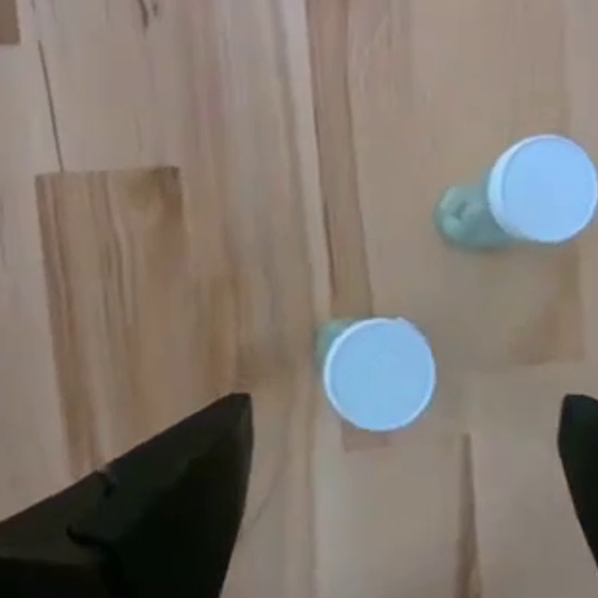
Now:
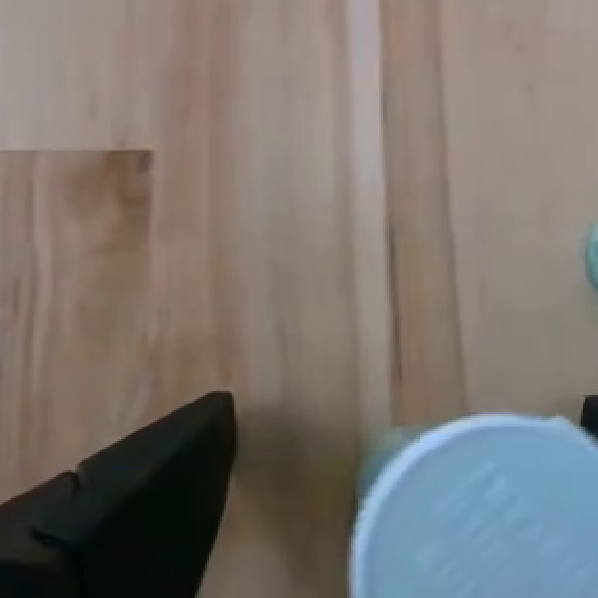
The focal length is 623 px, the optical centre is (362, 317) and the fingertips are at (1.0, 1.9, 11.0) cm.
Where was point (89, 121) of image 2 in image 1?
[137, 148]
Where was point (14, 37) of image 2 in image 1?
[80, 94]
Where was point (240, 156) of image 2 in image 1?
[232, 165]
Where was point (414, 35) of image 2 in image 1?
[332, 79]
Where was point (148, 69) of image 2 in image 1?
[169, 112]
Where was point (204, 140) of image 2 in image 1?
[209, 157]
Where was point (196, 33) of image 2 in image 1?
[196, 85]
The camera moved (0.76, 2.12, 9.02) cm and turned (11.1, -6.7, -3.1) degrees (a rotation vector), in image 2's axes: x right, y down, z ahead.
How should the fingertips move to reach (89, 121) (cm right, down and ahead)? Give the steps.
Match in image 1: (137, 148)
Lens distortion: small
Without the rotation = (137, 148) rotated by (-11.1, 6.7, 3.1) degrees = (228, 267)
Disparity in y = 267 - 121 = 146 px
Pixels from centre = 267 - 317 = -50 px
Depth = (focal length · move down - pixels from centre · move ahead) / disparity = (623 · 2.12 - (-50) · 9.02) / 146 = (1320.76 - (-451)) / 146 = 1771.76 / 146 = 12.1 cm
Right of the camera = (x - centre x) · depth / focal length = (89 - 362) · 12.1 / 623 = -5.3 cm
Down from the camera = (y - centre y) · depth / focal length = (121 - 317) · 12.1 / 623 = -3.8 cm
From the fingertips = (right, down, depth) - fingertips = (-5.3, -3.8, 12.1) - (1.0, 1.9, 11.0) = (-6.3, -5.7, 1.1) cm
Between the fingers? no
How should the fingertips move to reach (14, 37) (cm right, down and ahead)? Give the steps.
Match in image 1: (80, 94)
Lens distortion: small
Without the rotation = (80, 94) rotated by (-11.1, 6.7, 3.1) degrees = (183, 218)
Disparity in y = 218 - 37 = 181 px
Pixels from centre = 218 - 317 = -99 px
Depth = (focal length · move down - pixels from centre · move ahead) / disparity = (623 · 2.12 - (-99) · 9.02) / 181 = (1320.76 - (-892.98)) / 181 = 2213.74 / 181 = 12.2 cm
Right of the camera = (x - centre x) · depth / focal length = (14 - 362) · 12.2 / 623 = -6.8 cm
Down from the camera = (y - centre y) · depth / focal length = (37 - 317) · 12.2 / 623 = -5.5 cm
From the fingertips = (right, down, depth) - fingertips = (-6.8, -5.5, 12.2) - (1.0, 1.9, 11.0) = (-7.8, -7.4, 1.2) cm
Between the fingers? no
